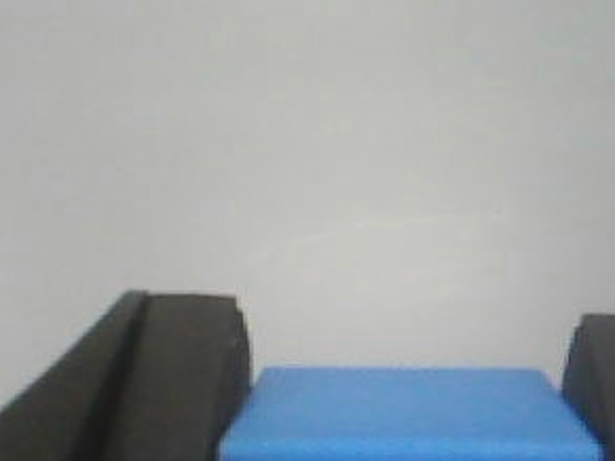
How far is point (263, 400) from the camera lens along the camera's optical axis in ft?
0.363

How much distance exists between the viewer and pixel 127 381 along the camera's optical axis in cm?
10.4

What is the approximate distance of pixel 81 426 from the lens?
9.3 cm

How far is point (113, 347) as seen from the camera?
10.6cm

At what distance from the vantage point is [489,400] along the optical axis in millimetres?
110

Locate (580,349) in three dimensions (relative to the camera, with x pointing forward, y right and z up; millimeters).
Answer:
(109, 29, -13)

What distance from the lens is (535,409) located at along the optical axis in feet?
0.347

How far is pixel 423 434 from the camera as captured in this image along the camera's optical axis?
97 millimetres

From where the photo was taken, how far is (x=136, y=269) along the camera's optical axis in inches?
41.75

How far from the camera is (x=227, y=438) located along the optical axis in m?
0.097
